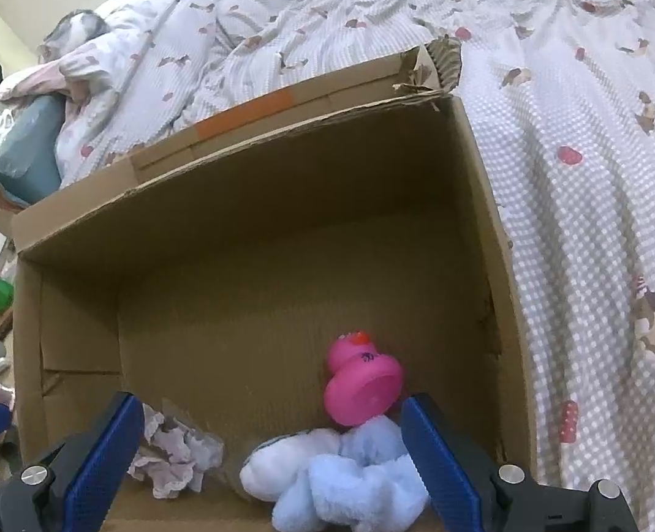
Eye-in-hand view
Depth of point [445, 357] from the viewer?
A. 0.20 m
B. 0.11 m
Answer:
A
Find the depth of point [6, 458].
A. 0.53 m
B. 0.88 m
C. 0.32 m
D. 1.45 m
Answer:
B
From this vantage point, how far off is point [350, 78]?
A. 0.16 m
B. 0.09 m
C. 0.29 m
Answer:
C
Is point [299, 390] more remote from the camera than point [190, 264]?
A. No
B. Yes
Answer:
A
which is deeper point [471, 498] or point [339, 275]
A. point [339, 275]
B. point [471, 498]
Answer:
A
